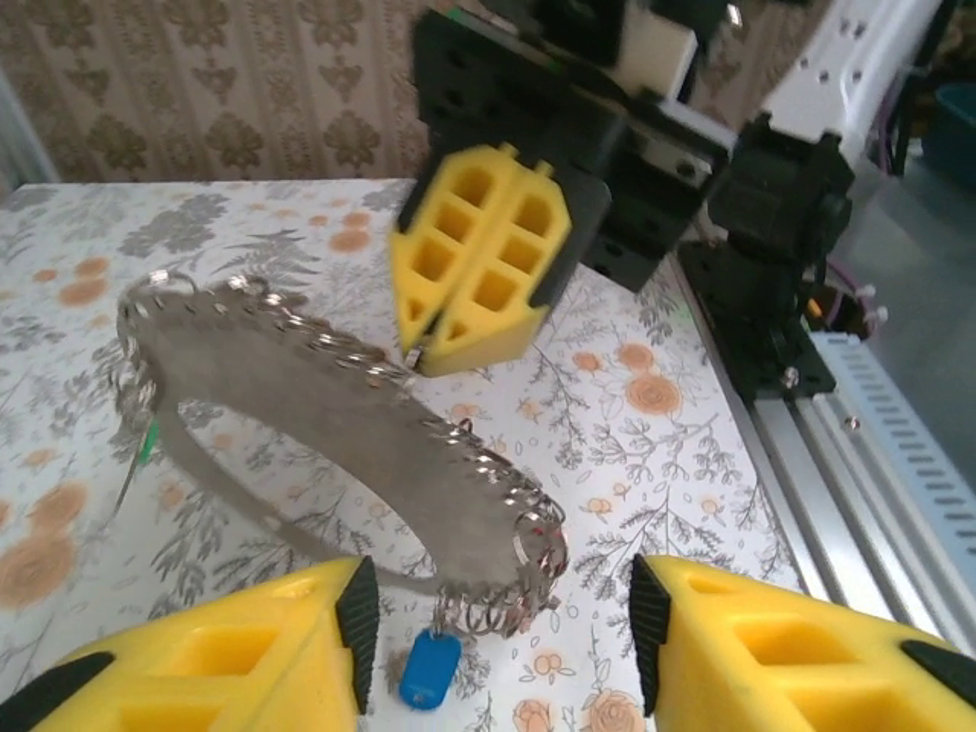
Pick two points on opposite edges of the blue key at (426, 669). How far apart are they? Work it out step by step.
Actual span ≈ 2.2 cm
Edges: (408, 662), (452, 679)
Span in pixels = sqrt((452 - 408)^2 + (679 - 662)^2) = 47 px
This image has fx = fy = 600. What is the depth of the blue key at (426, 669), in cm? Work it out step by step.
Distance = focal length * actual span / span in pixels = 600 * 2.2 / 47 = 28.1 cm
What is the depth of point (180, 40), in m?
0.633
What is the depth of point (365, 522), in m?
0.355
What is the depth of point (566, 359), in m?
0.459
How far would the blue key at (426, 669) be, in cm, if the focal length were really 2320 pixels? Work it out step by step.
Distance = focal length * actual span / span in pixels = 2320 * 2.2 / 47 = 108.6 cm
